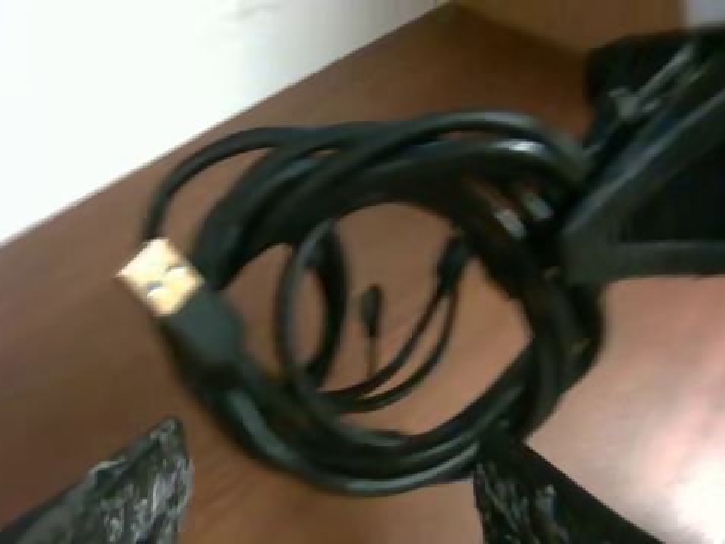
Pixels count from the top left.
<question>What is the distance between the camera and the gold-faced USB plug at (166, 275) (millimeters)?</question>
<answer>Roughly 103 millimeters.</answer>
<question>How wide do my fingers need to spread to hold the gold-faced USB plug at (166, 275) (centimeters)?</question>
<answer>Approximately 1.3 centimeters.</answer>
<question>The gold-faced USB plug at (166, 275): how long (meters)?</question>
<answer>around 0.030 meters</answer>
